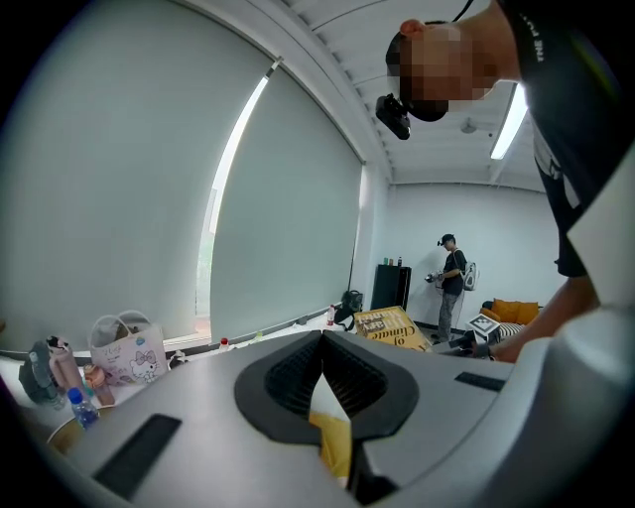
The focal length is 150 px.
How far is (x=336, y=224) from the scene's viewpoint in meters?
1.551

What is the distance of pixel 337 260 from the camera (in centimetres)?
163.3

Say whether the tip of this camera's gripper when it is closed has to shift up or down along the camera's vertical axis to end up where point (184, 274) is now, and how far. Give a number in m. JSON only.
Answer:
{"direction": "down", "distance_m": 0.041}

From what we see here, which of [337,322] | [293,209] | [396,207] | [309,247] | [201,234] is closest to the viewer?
[201,234]

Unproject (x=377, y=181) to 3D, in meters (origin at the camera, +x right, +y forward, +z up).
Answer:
(0.855, 2.003, 1.090)

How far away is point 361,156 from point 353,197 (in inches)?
26.92

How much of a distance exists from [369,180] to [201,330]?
243.9 centimetres

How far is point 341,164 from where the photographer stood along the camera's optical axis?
1.538m

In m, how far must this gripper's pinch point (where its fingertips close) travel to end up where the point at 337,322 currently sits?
1.437

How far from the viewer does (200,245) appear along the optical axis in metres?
0.628

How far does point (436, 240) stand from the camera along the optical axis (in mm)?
2241

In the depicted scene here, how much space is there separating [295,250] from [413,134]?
7.354ft

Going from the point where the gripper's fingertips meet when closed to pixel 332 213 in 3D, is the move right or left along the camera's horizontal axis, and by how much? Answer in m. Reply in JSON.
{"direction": "right", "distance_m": 0.126}

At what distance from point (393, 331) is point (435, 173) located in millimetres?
3115

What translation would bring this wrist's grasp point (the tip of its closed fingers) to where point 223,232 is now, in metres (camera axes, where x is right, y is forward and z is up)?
(-0.487, 0.562, 0.164)

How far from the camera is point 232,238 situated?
28.12 inches

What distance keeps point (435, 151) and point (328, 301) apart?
2683 mm

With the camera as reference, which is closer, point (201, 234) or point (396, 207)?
point (201, 234)

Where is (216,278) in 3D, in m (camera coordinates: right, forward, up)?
(-0.512, 0.658, -0.118)

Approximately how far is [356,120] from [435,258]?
2424 mm

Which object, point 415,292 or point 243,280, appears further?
point 415,292

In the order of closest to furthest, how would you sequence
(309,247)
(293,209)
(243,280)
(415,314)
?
(243,280) → (293,209) → (309,247) → (415,314)

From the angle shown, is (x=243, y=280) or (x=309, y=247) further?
(x=309, y=247)

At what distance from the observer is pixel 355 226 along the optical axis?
1.959 m

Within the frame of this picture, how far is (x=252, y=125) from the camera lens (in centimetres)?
68.7

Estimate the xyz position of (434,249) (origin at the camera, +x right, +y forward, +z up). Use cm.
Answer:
(200.4, 225.5, 9.2)

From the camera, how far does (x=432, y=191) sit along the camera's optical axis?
7.503ft
